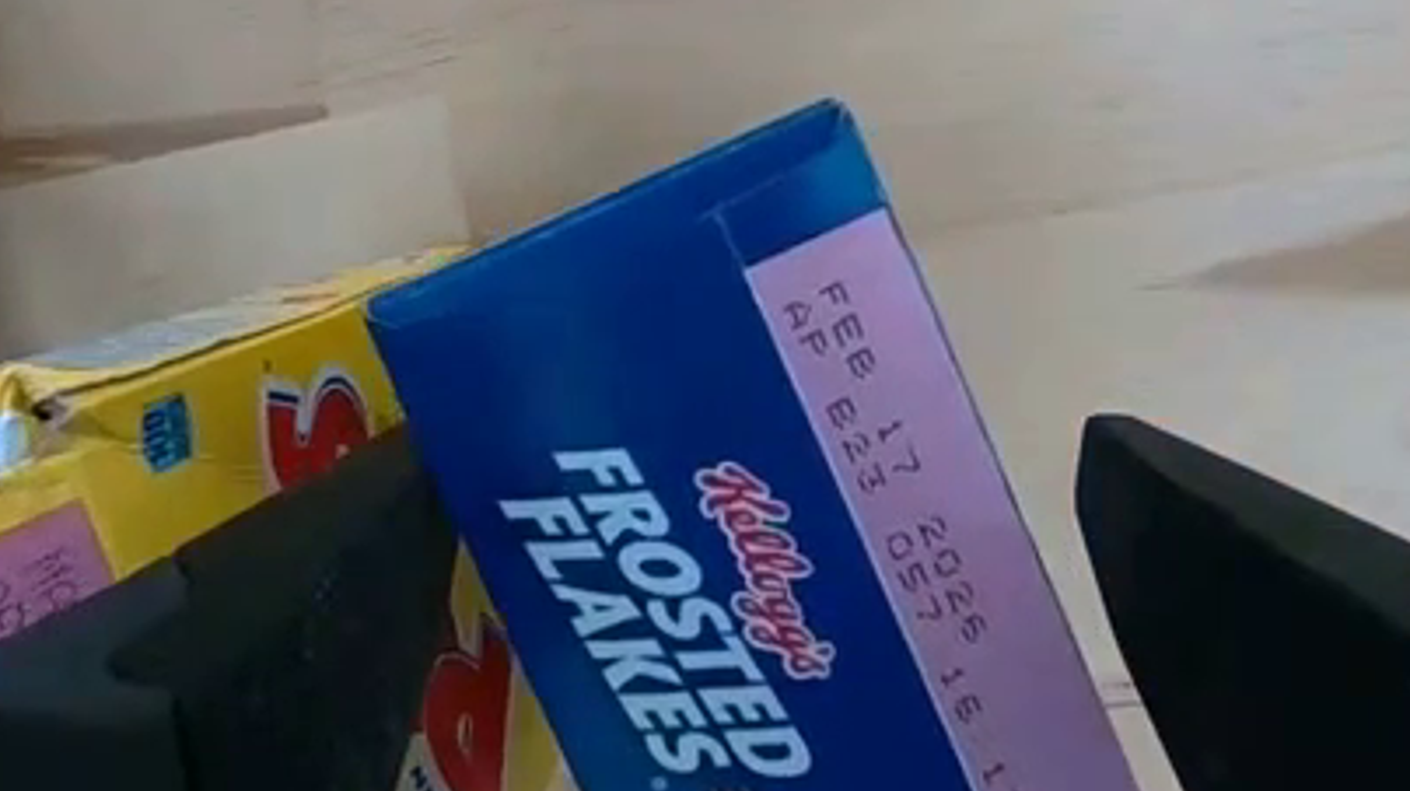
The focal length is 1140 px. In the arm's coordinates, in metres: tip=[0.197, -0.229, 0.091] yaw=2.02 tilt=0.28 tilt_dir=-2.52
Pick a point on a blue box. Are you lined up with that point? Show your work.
Blue box: pixel (767, 509)
Where the gripper would land: (787, 469)
Gap right in the picture ≈ -0.002 m
Gap up in the picture ≈ 0.000 m
Picture right, in the arm's axes = (cos(yaw), sin(yaw)) = (cos(2.02), sin(2.02)) = (-0.434, 0.901)
Picture up, in the arm's axes = (-sin(yaw), cos(yaw)) = (-0.901, -0.434)
Move = gap right · picture right + gap up · picture up = -0.002 · (-0.434, 0.901) + 0.000 · (-0.901, -0.434) = (0.001, -0.002) m
Target = tip + move = (0.197, -0.229) + (0.001, -0.002) = (0.198, -0.231) m
Distance to move = √(0.001² + (-0.002)²) = 0.002 m
Lined up (within 0.02 m)? 0.002 < 0.02, so yes
